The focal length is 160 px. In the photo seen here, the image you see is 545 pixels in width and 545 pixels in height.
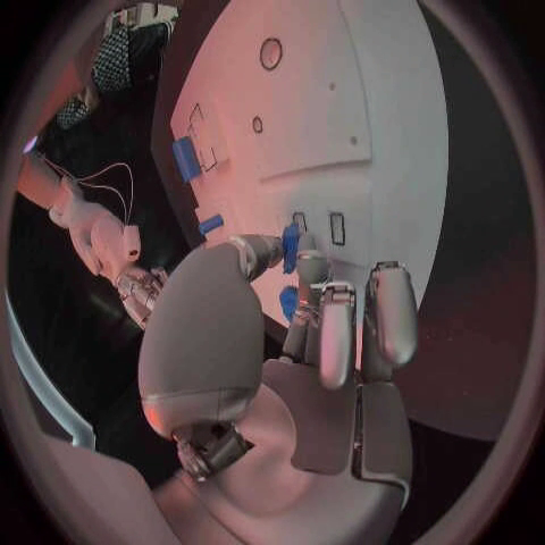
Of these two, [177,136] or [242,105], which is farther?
[177,136]

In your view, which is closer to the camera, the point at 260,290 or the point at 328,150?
the point at 328,150

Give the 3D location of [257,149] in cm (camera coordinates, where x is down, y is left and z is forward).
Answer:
(-9.3, 1.7, 12.7)

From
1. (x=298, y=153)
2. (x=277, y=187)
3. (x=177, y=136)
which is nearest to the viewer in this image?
(x=298, y=153)

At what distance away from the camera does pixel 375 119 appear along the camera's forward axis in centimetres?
6.4

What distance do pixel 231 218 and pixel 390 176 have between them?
0.683 feet

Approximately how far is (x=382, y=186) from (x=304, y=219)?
0.228ft

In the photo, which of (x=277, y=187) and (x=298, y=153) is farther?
(x=277, y=187)

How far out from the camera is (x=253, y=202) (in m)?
0.176

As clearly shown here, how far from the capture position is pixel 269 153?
121mm

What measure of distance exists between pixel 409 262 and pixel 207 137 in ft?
0.734

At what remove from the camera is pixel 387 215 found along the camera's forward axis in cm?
8.8

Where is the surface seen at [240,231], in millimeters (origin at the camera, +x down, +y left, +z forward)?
(-50, 52, 224)

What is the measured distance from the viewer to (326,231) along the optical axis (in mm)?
126

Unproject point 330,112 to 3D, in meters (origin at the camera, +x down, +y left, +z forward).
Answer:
(-0.082, -0.036, 0.075)

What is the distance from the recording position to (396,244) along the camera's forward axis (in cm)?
9.2

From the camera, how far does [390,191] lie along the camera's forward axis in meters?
0.080

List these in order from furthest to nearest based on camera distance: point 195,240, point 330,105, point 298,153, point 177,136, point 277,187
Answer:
point 195,240, point 177,136, point 277,187, point 298,153, point 330,105

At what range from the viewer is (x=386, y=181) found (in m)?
0.078

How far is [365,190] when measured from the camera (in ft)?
0.297

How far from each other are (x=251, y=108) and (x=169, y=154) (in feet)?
1.097

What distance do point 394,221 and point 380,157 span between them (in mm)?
37
